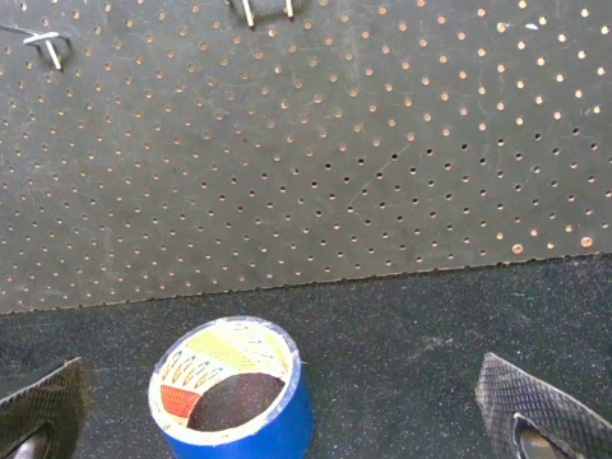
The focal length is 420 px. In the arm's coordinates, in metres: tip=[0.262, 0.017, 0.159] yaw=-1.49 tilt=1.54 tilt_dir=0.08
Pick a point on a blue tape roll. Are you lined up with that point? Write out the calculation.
Blue tape roll: at (276, 439)
Spot straight below the gripper: below the picture
Error right in the picture ~ -0.028 m
Error up in the picture ~ 0.060 m
Picture right, in the arm's axes = (cos(yaw), sin(yaw)) = (cos(-1.49), sin(-1.49)) = (0.081, -0.997)
Picture up, in the arm's axes = (-sin(yaw), cos(yaw)) = (0.997, 0.081)
Move = error right * picture right + error up * picture up = -0.028 * (0.081, -0.997) + 0.060 * (0.997, 0.081) = (0.058, 0.033) m
Goal = tip + move = (0.262, 0.017) + (0.058, 0.033) = (0.320, 0.050) m
Distance to move = sqrt(0.058**2 + 0.033**2) = 0.067 m
Lined up (within 0.02 m)? 0.067 >= 0.02, so no
